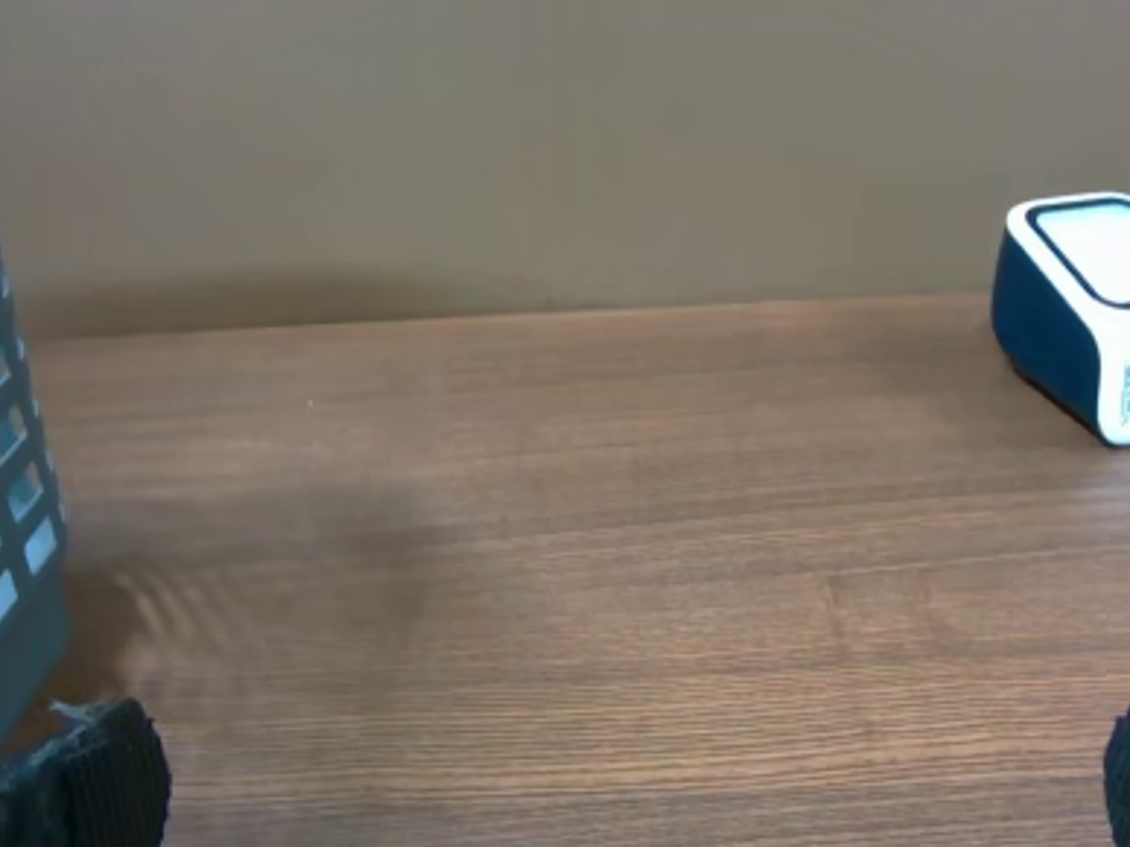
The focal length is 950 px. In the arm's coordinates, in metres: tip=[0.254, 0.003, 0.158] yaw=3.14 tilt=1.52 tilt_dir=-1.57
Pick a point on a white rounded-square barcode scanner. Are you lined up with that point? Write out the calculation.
White rounded-square barcode scanner: at (1128, 334)
Going straight down, the gripper lands: below the image
Gap right in the image ≈ 0.219 m
Gap up in the image ≈ 0.332 m
Image right, in the arm's axes = (cos(yaw), sin(yaw)) = (cos(3.14), sin(3.14)) = (-1.000, 0.002)
Image up, in the arm's axes = (-sin(yaw), cos(yaw)) = (-0.002, -1.000)
Move = gap right * image right + gap up * image up = 0.219 * (-1.000, 0.002) + 0.332 * (-0.002, -1.000) = (-0.220, -0.332) m
Goal = tip + move = (0.254, 0.003) + (-0.220, -0.332) = (0.034, -0.329) m
Length of the move = sqrt((-0.220)^2 + (-0.332)^2) = 0.398 m
Lined up (within 0.02 m)? 0.398 >= 0.02, so no
